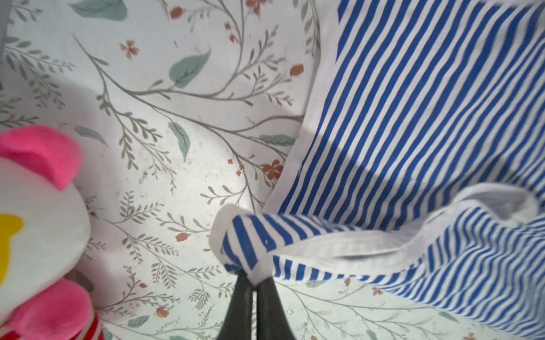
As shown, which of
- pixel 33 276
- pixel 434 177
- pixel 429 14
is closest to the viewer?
pixel 33 276

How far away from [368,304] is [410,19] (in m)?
0.225

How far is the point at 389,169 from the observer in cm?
14.9

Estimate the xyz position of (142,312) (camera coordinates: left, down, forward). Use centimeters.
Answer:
(10.9, 12.8, 18.1)

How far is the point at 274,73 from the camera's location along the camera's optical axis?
0.131m

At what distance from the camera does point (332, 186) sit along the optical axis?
0.152 m

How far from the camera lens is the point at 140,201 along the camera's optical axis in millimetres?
153

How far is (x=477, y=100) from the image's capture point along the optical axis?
0.442 ft

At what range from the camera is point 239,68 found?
0.130 meters

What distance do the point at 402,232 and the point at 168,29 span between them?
0.215m

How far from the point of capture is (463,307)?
0.175 meters

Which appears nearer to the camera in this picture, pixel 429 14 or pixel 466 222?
pixel 429 14

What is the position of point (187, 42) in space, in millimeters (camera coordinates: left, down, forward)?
(46, -78, 125)

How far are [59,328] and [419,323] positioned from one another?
0.300m

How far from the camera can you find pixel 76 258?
12.6cm

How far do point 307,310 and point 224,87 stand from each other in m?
0.204

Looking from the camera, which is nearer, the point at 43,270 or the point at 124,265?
the point at 43,270

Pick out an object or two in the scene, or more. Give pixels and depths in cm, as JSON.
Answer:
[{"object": "pink plush", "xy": [38, 206], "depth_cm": 10.6}]
